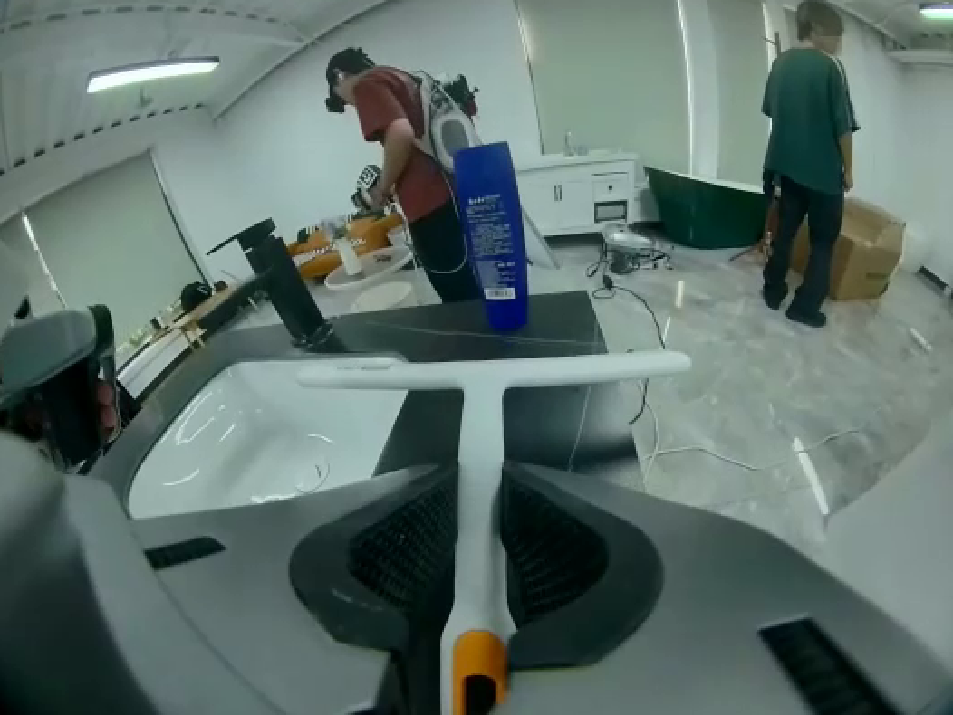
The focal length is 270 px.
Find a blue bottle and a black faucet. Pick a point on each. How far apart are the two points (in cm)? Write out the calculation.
Blue bottle: pixel (488, 232), depth ~ 23.4 cm
Black faucet: pixel (283, 283), depth ~ 32.7 cm
Gap across the image ~ 27.7 cm
Depth gap = 32.7 - 23.4 = 9.3 cm
Total distance = sqrt(gap across the image**2 + depth gap**2) = sqrt(27.7**2 + 9.3**2) = 29.2 cm
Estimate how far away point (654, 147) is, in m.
2.194
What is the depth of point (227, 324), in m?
2.689
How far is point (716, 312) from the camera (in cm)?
135.0
